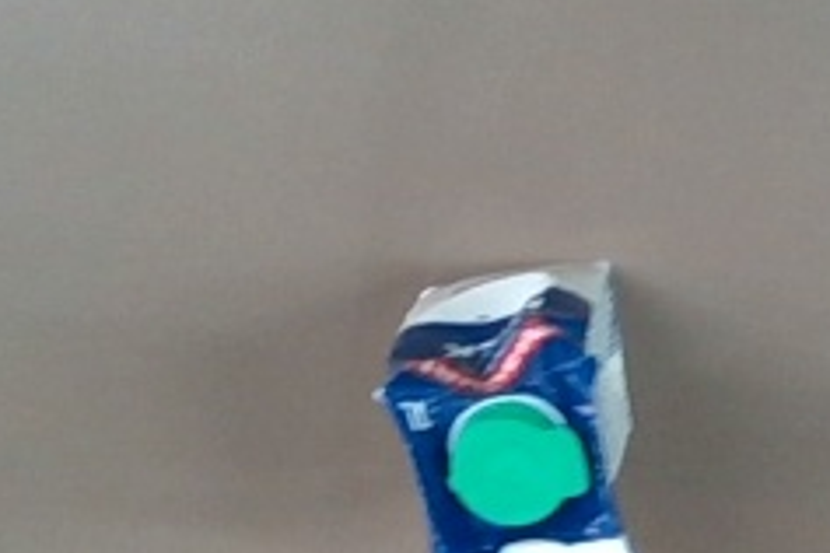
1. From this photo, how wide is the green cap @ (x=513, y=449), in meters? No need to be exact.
Roughly 0.03 meters
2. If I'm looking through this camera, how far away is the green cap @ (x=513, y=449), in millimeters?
Roughly 347 millimeters
